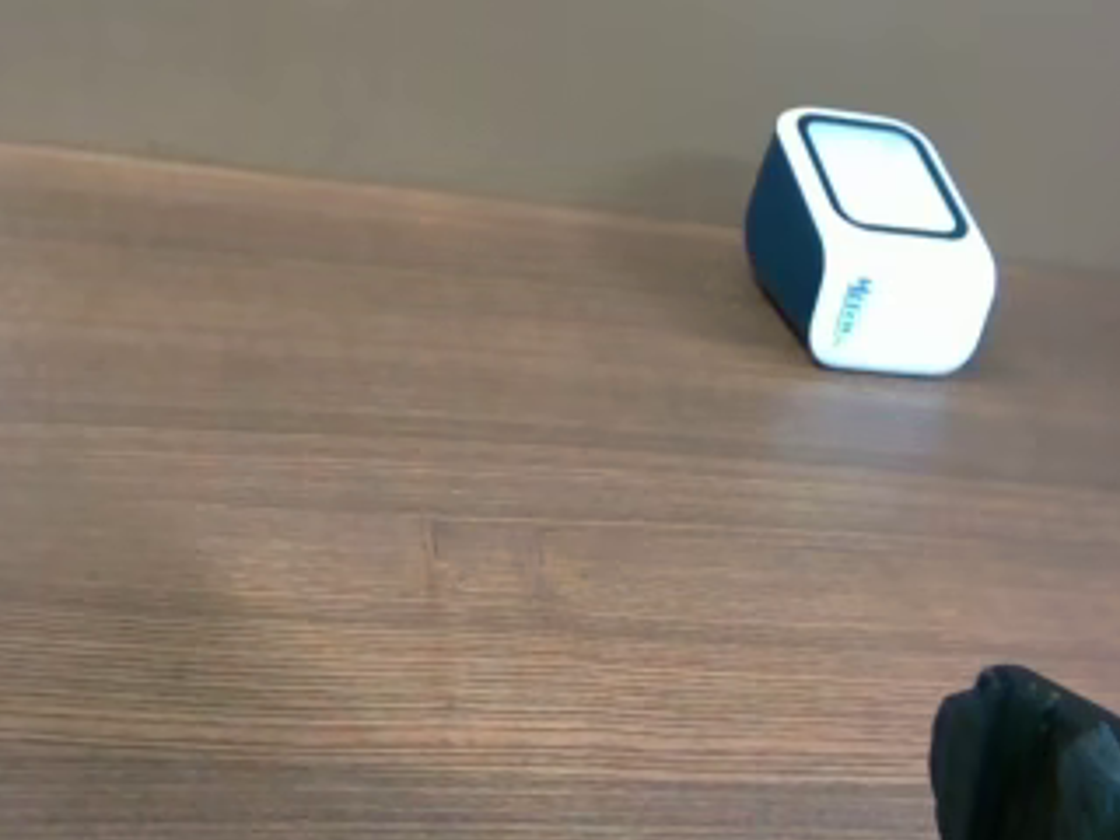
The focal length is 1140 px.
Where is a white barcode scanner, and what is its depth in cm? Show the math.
Location: (866, 250)
Edges: (745, 227), (992, 258)
Span in pixels = sqrt((992 - 745)^2 + (258 - 227)^2) = 249 px
Physical span ≈ 11.9 cm
Distance = focal length * physical span / span in pixels = 1140 * 11.9 / 249 = 54.5 cm
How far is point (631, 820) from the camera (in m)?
0.301
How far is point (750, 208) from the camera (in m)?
0.604
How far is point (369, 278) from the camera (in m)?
0.539
